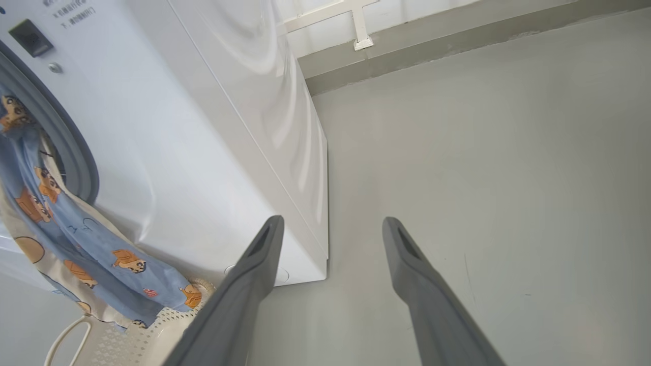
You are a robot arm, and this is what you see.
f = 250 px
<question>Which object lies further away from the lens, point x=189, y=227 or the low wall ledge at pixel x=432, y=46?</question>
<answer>The low wall ledge at pixel x=432, y=46</answer>
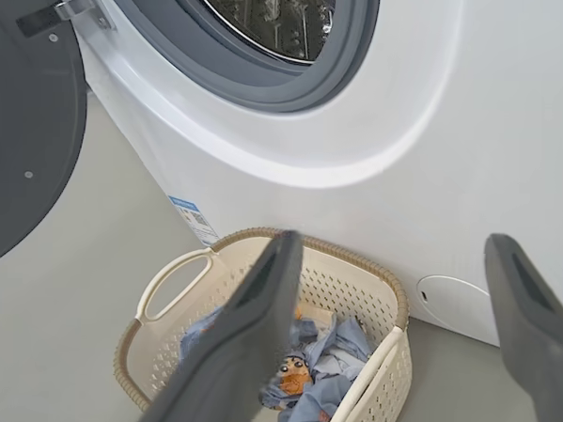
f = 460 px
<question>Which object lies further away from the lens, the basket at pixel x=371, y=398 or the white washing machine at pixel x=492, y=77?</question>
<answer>The basket</answer>
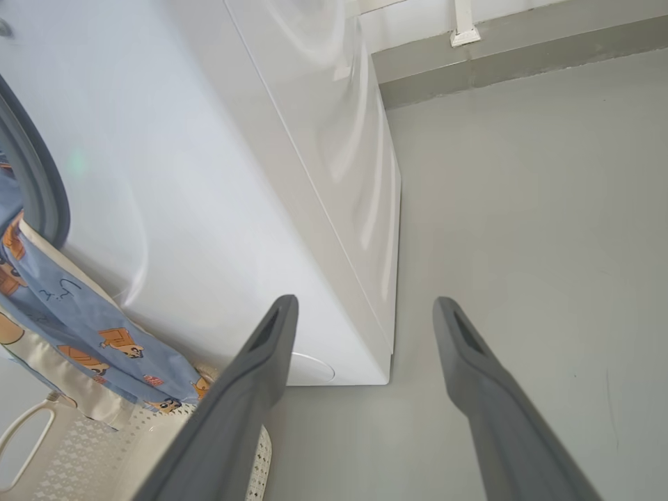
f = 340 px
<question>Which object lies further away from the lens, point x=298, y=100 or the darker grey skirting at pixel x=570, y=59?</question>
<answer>The darker grey skirting at pixel x=570, y=59</answer>
